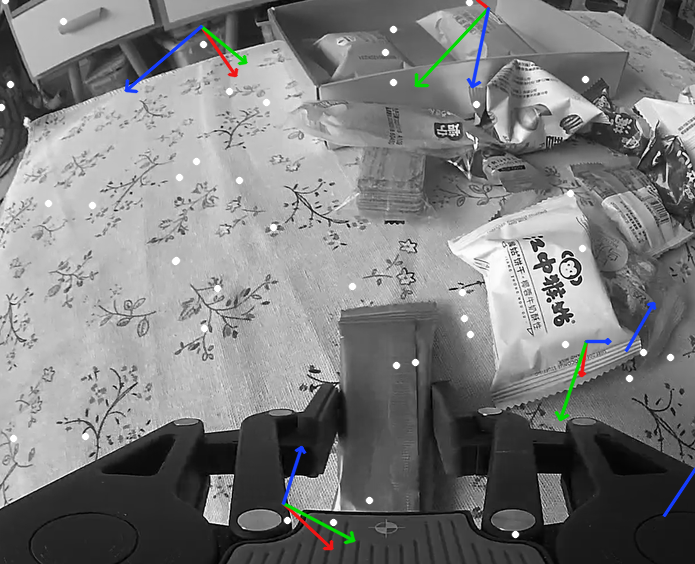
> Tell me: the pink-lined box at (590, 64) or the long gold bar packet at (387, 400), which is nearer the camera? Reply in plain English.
Out of the pink-lined box at (590, 64) and the long gold bar packet at (387, 400), closest to the camera is the long gold bar packet.
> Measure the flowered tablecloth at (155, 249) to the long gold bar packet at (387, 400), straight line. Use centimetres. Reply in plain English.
In the real scene, the flowered tablecloth at (155, 249) and the long gold bar packet at (387, 400) are separated by 16.4 cm, point to point.
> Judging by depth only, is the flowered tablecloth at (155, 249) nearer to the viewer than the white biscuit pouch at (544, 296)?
no
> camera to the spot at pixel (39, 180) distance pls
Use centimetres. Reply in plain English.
The spot at pixel (39, 180) lies at roughly 29.4 cm from the camera.
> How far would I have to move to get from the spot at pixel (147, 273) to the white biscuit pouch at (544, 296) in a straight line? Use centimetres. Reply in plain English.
Measured point to point, the spot at pixel (147, 273) and the white biscuit pouch at (544, 296) are 19.6 cm apart.
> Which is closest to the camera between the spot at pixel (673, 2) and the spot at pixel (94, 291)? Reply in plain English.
In the comparison between the spot at pixel (673, 2) and the spot at pixel (94, 291), the closer to the camera is the spot at pixel (94, 291).
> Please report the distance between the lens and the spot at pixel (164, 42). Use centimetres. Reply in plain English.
Relative to the camera, the spot at pixel (164, 42) sits at a depth of 95.8 cm.
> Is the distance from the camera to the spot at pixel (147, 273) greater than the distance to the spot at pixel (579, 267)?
yes
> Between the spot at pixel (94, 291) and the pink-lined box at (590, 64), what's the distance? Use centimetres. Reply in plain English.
Taking depth into account, the spot at pixel (94, 291) and the pink-lined box at (590, 64) are 36.5 cm apart.
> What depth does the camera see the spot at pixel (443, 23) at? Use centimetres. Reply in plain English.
The estimated depth of the spot at pixel (443, 23) from the camera is 30.4 cm.
